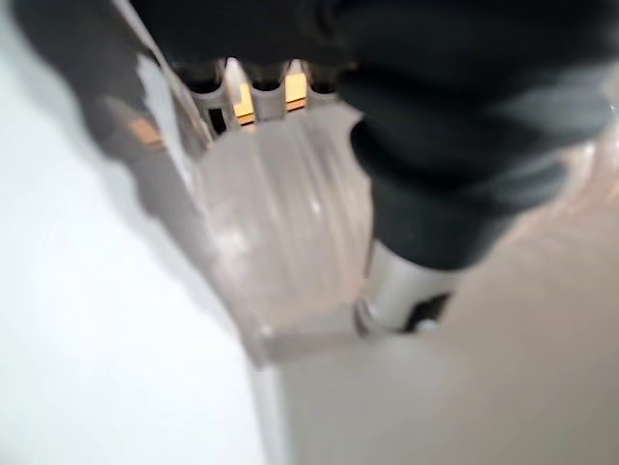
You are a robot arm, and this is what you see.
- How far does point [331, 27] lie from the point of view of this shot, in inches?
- approximately 2.7 inches
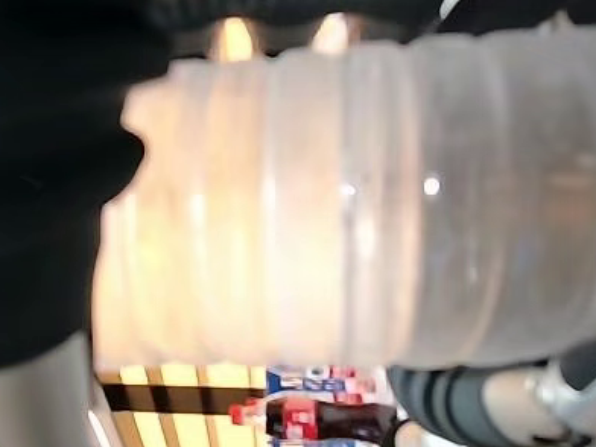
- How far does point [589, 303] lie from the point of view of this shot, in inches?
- approximately 4.7 inches
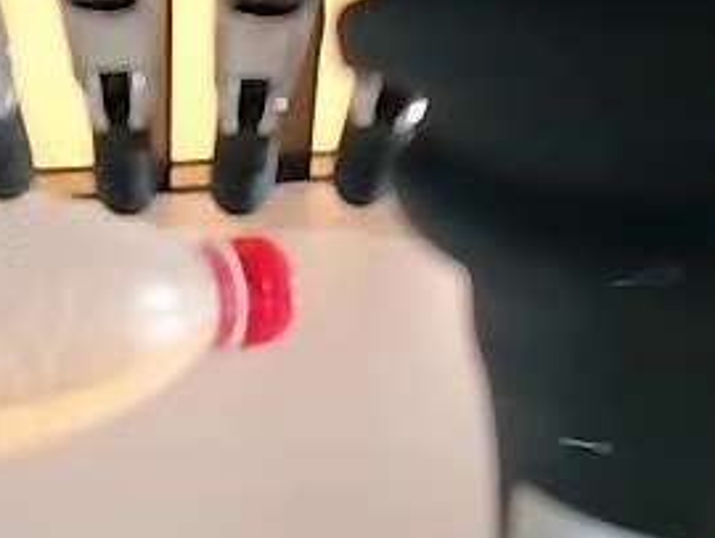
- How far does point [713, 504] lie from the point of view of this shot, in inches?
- approximately 2.8 inches
